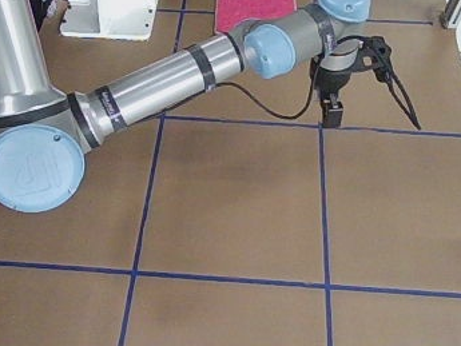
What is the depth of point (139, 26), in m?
1.425
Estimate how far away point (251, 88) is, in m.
1.311
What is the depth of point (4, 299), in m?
0.993
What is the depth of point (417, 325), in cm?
96.5
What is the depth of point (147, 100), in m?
0.788
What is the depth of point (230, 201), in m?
1.119
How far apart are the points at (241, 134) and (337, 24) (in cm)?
54.2
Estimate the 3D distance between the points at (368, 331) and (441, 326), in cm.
14.4
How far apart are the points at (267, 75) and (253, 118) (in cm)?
53.1
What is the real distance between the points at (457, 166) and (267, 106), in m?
0.478
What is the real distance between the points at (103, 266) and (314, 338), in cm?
45.1
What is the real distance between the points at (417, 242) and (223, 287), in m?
0.429
